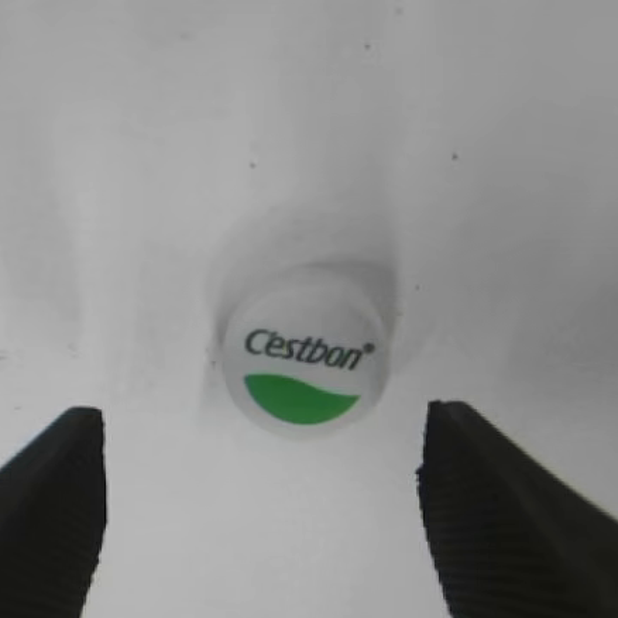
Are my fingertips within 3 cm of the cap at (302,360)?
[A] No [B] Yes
[B] Yes
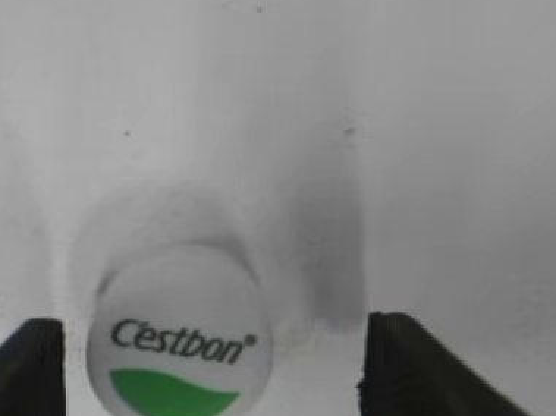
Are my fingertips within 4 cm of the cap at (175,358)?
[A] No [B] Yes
[B] Yes
